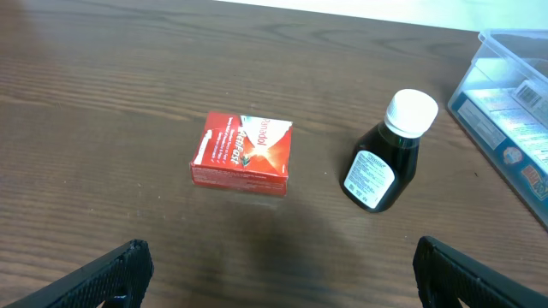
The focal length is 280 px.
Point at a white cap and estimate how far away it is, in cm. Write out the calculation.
Pixel: (412, 111)
Edge pixels: (399, 135), (421, 93)
Size in pixels = √((421 - 399)² + (135 - 93)²) = 47 px
Actual size ≈ 3.3 cm
Depth = focal length × actual size / size in pixels = 280 × 3.3 / 47 = 19.7 cm
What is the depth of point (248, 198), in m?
0.26
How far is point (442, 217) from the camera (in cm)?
25.8
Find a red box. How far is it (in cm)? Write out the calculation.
Pixel: (241, 162)
Edge pixels: (199, 147), (288, 158)
Size in pixels = √((288 - 199)² + (158 - 147)²) = 90 px
Actual size ≈ 8.0 cm
Depth = focal length × actual size / size in pixels = 280 × 8.0 / 90 = 24.9 cm
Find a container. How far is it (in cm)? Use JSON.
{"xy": [497, 105], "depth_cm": 30.7}
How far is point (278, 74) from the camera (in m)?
0.39
